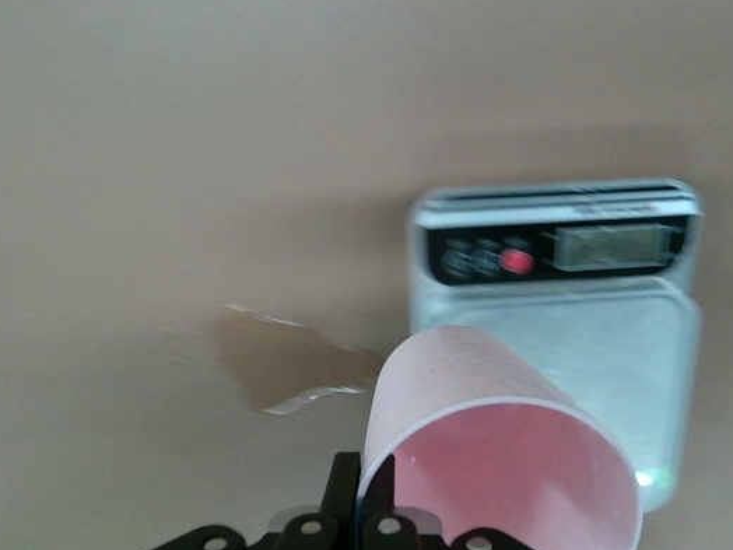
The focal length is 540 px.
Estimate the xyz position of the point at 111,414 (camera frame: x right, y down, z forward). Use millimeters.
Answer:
(-153, 84, 332)

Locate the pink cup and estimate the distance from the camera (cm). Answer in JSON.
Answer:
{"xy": [505, 479], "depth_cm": 19.9}

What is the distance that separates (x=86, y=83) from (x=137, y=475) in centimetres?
23.2

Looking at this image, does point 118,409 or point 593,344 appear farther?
point 118,409

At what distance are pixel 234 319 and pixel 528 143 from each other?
0.186 metres

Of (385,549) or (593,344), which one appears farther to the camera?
(593,344)

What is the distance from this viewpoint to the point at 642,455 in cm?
30.2

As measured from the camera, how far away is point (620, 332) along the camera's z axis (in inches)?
10.87

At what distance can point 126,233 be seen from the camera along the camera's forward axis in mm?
293

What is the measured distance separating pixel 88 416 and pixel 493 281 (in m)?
0.252

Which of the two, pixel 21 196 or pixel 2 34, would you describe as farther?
pixel 21 196

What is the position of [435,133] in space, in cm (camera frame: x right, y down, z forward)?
(3.5, -7.2, 27.4)

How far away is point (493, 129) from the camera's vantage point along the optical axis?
10.76 inches

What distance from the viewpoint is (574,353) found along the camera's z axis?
0.278 metres

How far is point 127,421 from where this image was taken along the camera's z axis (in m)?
0.333

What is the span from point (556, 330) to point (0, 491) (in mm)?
354

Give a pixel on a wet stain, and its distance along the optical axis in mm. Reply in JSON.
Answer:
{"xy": [281, 367], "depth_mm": 321}

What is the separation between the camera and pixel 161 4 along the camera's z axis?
0.837 ft

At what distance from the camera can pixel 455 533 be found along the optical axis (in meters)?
0.184
